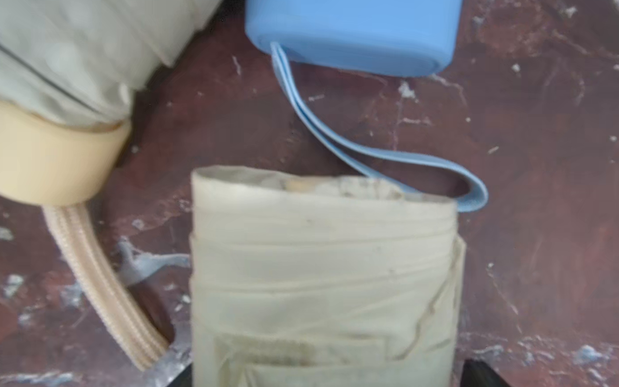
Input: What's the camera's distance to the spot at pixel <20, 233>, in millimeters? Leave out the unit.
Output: 100
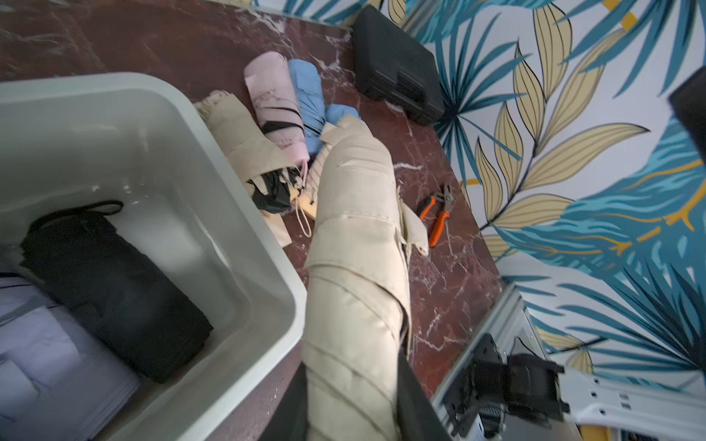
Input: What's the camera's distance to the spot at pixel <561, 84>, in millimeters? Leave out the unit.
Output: 512
